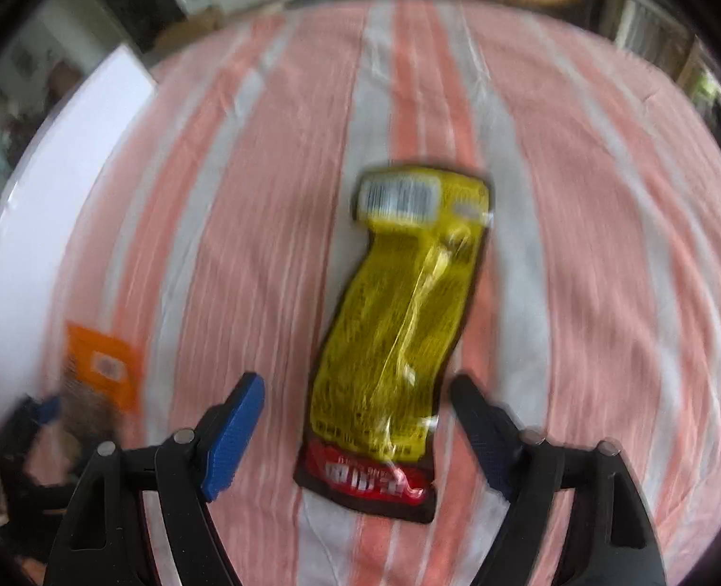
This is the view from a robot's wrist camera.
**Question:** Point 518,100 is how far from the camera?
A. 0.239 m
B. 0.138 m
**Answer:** B

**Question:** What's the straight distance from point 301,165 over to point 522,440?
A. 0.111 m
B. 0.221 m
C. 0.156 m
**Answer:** C

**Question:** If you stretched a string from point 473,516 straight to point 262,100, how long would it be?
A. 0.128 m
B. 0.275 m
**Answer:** B

